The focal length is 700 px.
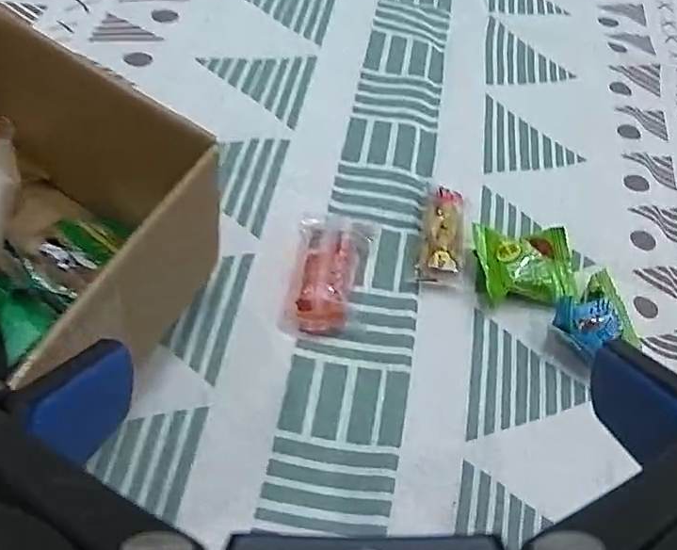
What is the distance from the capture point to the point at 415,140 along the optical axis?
0.402 m

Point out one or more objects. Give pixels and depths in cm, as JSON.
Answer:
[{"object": "small yellow candy", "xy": [440, 245], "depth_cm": 34.0}, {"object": "patterned bedspread", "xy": [421, 22], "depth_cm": 46.3}, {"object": "open cardboard box", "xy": [108, 153], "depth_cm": 27.7}, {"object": "orange packet", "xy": [325, 276], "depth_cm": 31.4}, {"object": "green packet", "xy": [523, 264], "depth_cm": 33.7}, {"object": "blue-green packet", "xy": [590, 318], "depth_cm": 32.4}]

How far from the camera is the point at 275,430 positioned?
0.951 ft

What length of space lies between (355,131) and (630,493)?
34.5cm

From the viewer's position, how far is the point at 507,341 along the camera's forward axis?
33.7cm

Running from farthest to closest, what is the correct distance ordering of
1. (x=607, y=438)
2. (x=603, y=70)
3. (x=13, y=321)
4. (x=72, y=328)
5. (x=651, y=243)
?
1. (x=603, y=70)
2. (x=651, y=243)
3. (x=607, y=438)
4. (x=13, y=321)
5. (x=72, y=328)

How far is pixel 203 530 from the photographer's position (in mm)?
260

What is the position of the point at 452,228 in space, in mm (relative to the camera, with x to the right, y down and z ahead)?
(57, -23, 348)

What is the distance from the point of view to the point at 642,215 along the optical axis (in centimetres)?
39.8

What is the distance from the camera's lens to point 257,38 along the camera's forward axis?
0.427 m

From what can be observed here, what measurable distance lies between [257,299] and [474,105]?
0.200 meters

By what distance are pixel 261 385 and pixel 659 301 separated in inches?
8.98

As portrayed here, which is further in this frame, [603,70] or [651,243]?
[603,70]

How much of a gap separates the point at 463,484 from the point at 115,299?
16.7 cm

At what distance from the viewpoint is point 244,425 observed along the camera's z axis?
0.288 metres

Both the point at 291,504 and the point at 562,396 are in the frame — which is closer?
the point at 291,504

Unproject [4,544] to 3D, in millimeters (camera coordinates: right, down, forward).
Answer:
(-33, 28, 60)

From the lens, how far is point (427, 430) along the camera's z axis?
0.302m
